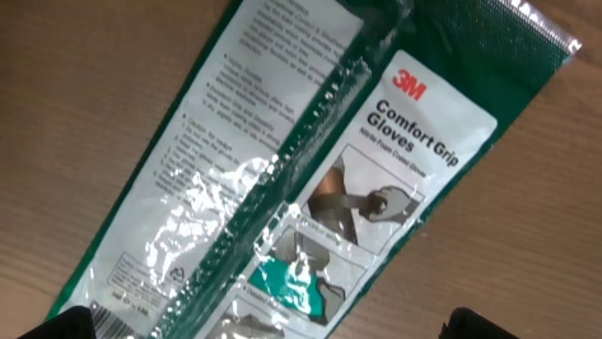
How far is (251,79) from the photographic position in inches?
7.28

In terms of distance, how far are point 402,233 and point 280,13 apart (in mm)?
119

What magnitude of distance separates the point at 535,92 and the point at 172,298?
0.201m

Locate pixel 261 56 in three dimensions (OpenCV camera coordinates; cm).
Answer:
(-1.8, -5.0, 18.3)

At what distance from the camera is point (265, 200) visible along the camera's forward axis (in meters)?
0.195

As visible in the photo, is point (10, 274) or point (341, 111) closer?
point (341, 111)

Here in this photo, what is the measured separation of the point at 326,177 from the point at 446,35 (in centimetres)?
8.1

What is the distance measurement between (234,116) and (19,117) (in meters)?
0.111

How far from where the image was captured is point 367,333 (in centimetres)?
23.5

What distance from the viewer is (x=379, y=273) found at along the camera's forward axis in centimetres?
22.5

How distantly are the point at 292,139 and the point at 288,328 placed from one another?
3.88 inches

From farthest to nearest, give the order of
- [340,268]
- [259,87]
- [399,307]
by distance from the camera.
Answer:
1. [399,307]
2. [340,268]
3. [259,87]

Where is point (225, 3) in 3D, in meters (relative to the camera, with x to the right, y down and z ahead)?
(-0.035, -0.075, 0.188)

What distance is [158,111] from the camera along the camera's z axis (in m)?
0.199

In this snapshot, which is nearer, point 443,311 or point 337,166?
point 337,166

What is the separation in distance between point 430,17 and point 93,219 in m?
0.192

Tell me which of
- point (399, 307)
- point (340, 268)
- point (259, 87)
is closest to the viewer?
point (259, 87)

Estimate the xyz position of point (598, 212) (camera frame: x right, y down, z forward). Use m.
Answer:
(0.151, 0.022, 0.221)

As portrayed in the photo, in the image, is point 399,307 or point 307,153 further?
point 399,307

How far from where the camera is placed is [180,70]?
194 millimetres

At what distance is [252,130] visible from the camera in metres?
0.188

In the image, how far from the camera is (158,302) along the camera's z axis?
0.684ft

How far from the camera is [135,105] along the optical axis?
197mm
